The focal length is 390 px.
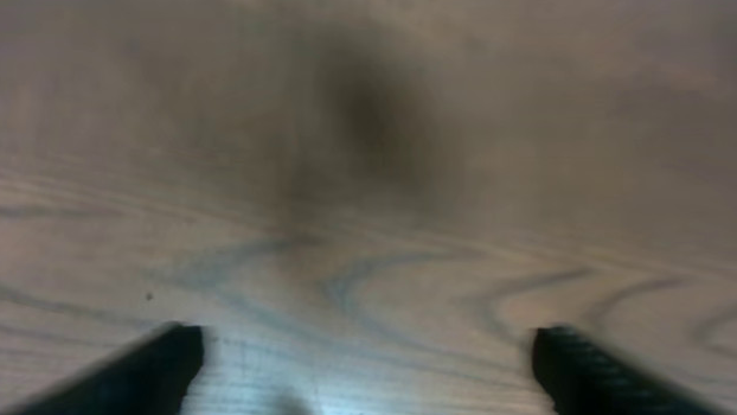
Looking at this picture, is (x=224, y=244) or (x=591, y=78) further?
(x=591, y=78)

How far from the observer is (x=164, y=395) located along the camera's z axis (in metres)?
0.08

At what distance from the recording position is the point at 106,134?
0.28 m

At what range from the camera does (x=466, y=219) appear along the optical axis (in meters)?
0.30

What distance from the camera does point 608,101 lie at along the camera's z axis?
0.34 metres

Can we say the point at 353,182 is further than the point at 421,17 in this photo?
No

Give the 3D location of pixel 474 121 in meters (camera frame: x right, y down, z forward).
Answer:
(0.088, -0.071, 0.319)

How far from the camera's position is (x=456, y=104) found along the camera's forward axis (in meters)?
0.32

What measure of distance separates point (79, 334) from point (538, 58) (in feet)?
1.35

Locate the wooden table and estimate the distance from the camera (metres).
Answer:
(367, 173), 0.298 metres

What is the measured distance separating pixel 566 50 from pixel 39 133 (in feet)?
1.40

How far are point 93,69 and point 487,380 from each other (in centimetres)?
37.0

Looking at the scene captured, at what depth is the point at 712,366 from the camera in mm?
310

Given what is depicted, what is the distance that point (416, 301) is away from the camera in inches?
11.24

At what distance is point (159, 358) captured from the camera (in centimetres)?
7.6

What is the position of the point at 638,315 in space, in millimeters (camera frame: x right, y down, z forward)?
(220, 88, 309)

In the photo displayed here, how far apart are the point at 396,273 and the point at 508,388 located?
0.12m
